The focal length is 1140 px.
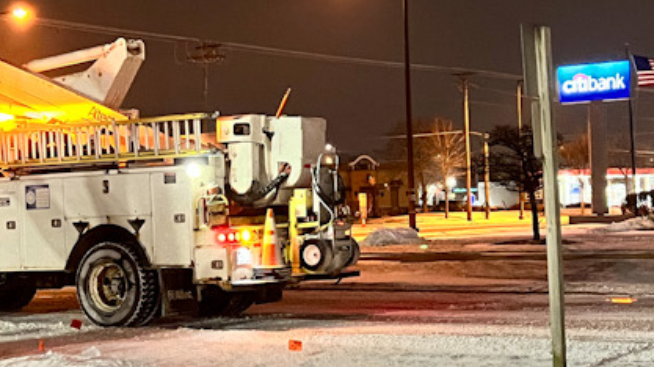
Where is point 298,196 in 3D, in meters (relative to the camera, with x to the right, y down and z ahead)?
(-0.38, 0.18, 15.43)

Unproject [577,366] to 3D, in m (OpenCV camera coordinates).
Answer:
(2.32, 1.69, 10.61)

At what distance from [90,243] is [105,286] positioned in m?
0.62

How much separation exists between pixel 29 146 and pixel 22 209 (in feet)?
2.94

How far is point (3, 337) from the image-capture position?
564 inches

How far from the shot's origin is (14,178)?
16.1 meters

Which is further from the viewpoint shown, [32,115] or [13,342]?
[32,115]

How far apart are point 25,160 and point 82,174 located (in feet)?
3.72

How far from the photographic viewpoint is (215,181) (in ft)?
48.9

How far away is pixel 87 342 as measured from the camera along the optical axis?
13.6 metres

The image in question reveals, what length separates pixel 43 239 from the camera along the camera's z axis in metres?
15.9

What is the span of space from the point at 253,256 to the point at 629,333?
4.79 m

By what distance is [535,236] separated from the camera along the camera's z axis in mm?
35139

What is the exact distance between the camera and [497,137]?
117 ft

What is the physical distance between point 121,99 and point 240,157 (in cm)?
332

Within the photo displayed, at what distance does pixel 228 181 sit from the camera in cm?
1507

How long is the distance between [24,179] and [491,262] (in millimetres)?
11599

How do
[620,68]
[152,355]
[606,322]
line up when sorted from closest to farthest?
[152,355] < [606,322] < [620,68]

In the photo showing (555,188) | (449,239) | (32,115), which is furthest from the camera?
(449,239)

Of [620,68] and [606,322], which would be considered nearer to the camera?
[606,322]

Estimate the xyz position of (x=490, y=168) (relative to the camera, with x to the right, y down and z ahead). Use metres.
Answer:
(5.35, -0.49, 37.71)

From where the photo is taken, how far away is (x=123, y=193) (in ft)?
50.0

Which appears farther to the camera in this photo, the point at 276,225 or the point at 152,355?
the point at 276,225
